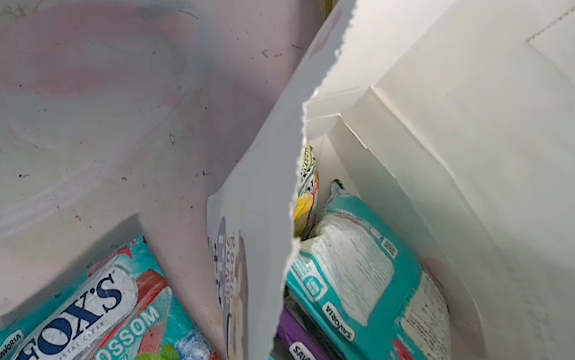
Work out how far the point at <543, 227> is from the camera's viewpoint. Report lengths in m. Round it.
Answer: 0.23 meters
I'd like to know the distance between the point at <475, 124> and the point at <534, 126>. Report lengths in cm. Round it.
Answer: 3 centimeters
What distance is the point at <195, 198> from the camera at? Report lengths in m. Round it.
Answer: 0.35 meters
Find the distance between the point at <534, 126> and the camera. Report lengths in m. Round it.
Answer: 0.20 meters
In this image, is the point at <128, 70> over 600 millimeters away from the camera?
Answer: no
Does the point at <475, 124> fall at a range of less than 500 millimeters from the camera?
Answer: yes
